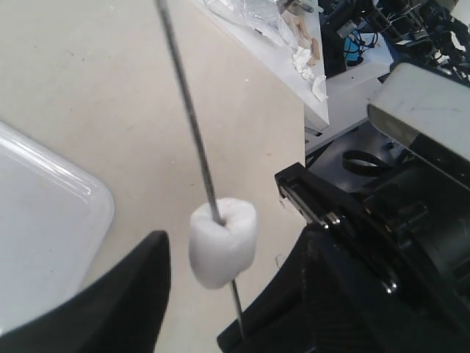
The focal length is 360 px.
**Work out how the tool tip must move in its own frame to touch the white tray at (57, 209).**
left 14.4 centimetres; down 6.9 centimetres; forward 16.0 centimetres

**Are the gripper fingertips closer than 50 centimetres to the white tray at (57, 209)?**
yes

